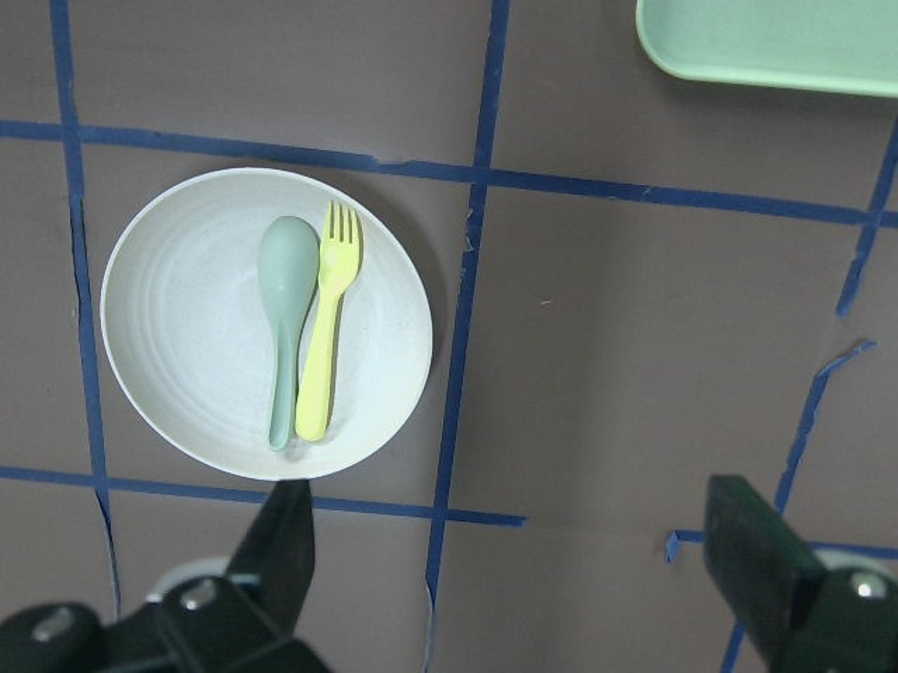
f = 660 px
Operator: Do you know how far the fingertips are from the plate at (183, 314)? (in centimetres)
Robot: 31.9
